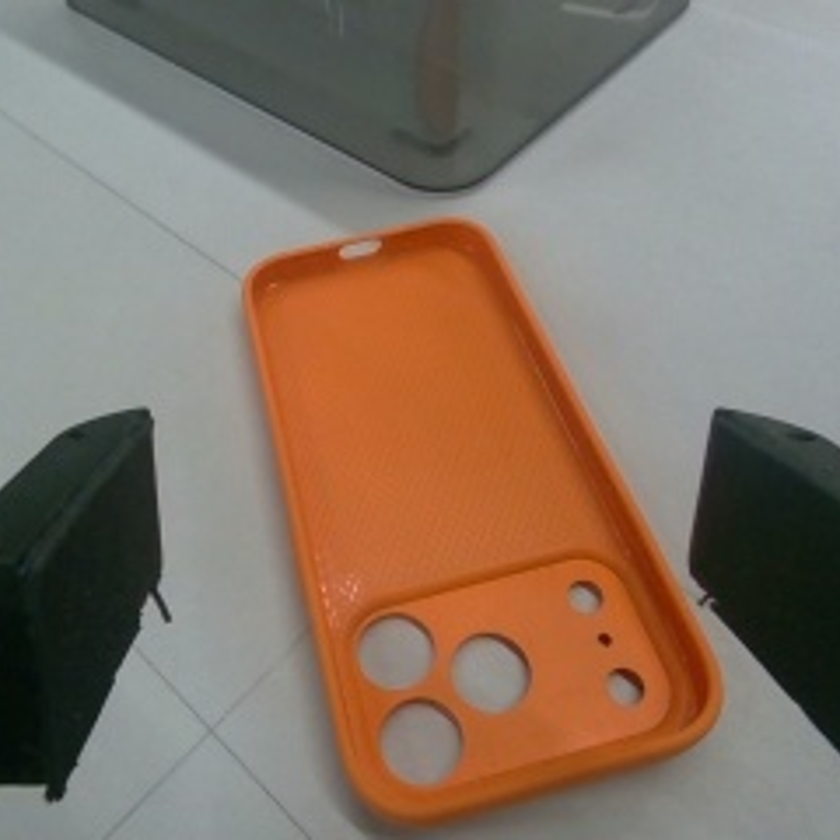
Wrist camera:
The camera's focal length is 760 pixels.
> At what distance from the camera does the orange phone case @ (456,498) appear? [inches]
Approximately 7.3 inches.
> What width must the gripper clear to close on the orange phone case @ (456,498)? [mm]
I'd put it at 76 millimetres.
